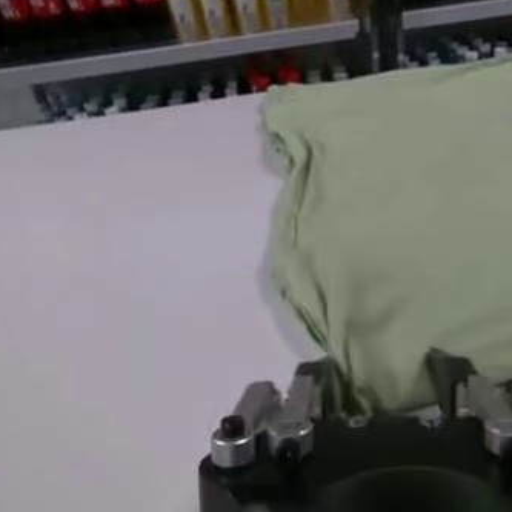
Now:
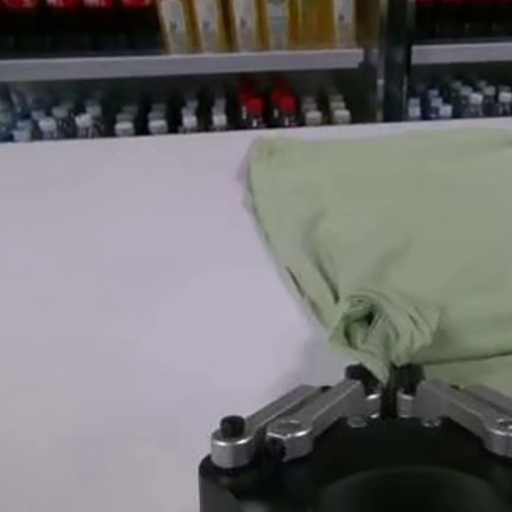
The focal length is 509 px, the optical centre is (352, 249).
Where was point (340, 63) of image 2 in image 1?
[339, 35]
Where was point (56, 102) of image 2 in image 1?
[86, 98]
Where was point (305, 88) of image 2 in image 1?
[309, 63]
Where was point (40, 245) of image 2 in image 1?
[83, 188]
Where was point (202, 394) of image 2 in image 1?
[198, 263]
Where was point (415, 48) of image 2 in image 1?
[406, 13]
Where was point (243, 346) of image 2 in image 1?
[227, 236]
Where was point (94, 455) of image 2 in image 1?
[128, 298]
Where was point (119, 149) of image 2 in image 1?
[137, 120]
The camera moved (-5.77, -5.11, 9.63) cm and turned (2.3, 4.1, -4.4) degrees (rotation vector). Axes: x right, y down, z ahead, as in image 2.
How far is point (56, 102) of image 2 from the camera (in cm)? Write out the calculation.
In image 1: (86, 98)
Lens distortion: small
With the camera's turn undone = (86, 98) rotated by (-2.3, -4.1, 4.4) degrees = (54, 93)
Disparity in y = 93 − 102 = -9 px, too small to triangulate
Depth by eye ≈ 125.4 cm
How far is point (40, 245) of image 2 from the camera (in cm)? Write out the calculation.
In image 1: (83, 188)
Lens distortion: small
With the camera's turn undone = (83, 188) rotated by (-2.3, -4.1, 4.4) degrees = (41, 184)
Disparity in y = 184 − 245 = -61 px
Pixels from centre = 184 − 249 = -65 px
Depth = (focal length × move down − pixels from centre × move ahead) / disparity = (509 × (-5.11) − (-65) × 9.63) / (-61) = (-2600.99 − (-625.95)) / (-61) = -1975.04 / (-61) = 32.4 cm
